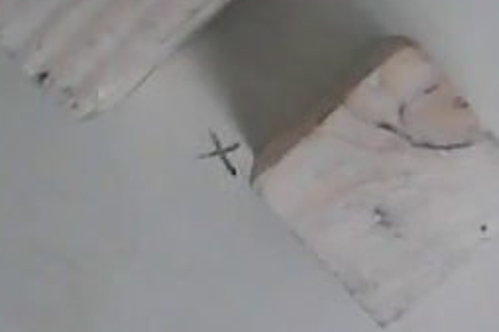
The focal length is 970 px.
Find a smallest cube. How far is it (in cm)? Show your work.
Location: (395, 173)
Opposite edges: (311, 251), (473, 108)
Size in pixels = sqrt((473 - 311)**2 + (251 - 108)**2) = 216 px
Physical size ~ 3.9 cm
Distance from the camera = focal length * physical size / size in pixels = 970 * 3.9 / 216 = 17.5 cm
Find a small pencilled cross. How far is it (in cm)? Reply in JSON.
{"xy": [219, 152], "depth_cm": 21.0}
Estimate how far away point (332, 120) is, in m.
0.173
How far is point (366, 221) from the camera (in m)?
0.176
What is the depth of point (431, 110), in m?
0.175
